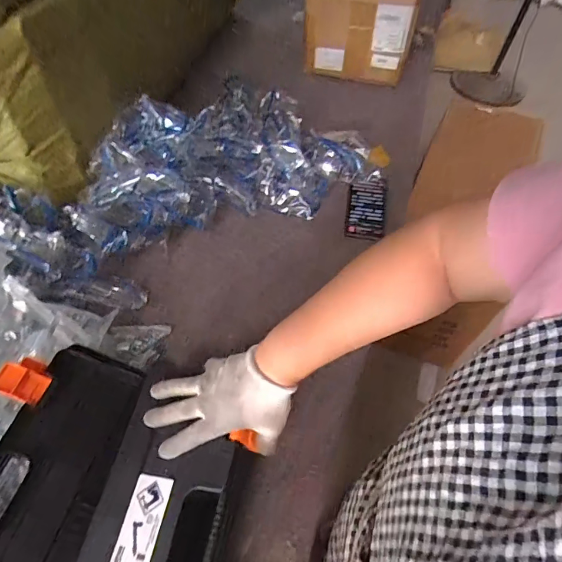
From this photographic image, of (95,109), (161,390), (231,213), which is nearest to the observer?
(161,390)

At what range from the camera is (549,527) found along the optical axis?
153mm

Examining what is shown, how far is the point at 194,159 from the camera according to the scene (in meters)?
0.735

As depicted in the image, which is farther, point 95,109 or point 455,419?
point 95,109

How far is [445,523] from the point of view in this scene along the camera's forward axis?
0.723 feet

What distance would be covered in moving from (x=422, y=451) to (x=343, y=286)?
177mm

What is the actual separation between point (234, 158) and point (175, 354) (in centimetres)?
39.0

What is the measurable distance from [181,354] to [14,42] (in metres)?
0.472

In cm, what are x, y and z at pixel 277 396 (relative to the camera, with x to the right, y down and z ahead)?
(-0.4, 11.8, 41.7)

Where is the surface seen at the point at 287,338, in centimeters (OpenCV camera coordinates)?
(0.7, 5.8, 41.4)

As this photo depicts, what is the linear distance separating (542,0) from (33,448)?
2.518 m

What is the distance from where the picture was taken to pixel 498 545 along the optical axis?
17.6 cm

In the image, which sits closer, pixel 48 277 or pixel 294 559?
pixel 294 559

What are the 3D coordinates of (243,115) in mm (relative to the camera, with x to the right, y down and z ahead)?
(-78, -341, 842)

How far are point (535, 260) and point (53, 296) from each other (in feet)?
2.091

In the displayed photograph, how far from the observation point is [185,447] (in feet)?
1.400

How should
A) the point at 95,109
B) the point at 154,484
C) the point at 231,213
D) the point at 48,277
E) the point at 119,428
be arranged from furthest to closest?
1. the point at 95,109
2. the point at 231,213
3. the point at 48,277
4. the point at 119,428
5. the point at 154,484

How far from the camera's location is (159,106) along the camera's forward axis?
730 mm

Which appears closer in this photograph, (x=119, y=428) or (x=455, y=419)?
(x=455, y=419)

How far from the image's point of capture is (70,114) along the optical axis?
1261 mm

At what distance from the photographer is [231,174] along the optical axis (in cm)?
78.7

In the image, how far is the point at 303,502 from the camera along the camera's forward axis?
0.527m

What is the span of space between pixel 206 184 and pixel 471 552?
70.6 cm
